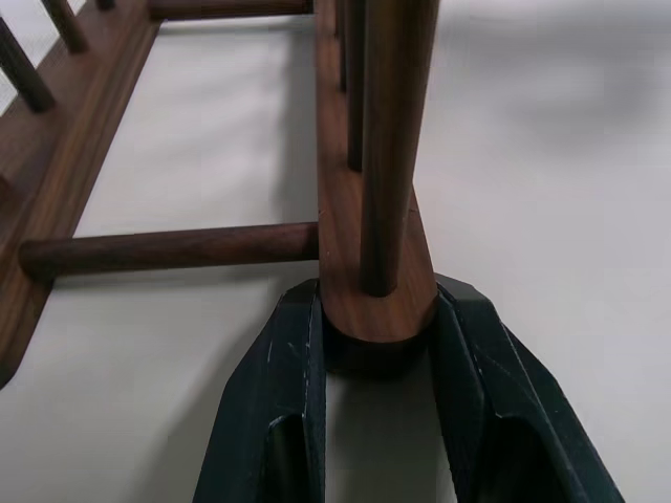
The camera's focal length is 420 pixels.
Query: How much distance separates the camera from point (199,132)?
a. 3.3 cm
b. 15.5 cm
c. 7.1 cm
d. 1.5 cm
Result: b. 15.5 cm
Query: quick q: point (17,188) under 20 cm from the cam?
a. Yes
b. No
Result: a. Yes
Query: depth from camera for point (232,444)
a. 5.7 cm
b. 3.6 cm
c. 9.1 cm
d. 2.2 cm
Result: a. 5.7 cm
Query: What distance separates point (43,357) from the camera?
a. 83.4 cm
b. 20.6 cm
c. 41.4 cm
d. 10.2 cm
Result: d. 10.2 cm
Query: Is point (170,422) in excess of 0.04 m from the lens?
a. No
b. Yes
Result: b. Yes
